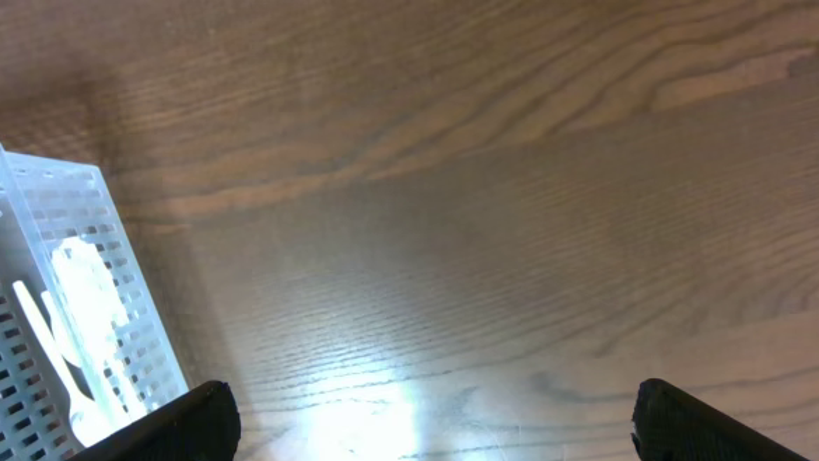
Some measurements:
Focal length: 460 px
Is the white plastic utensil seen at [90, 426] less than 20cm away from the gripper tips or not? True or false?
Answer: false
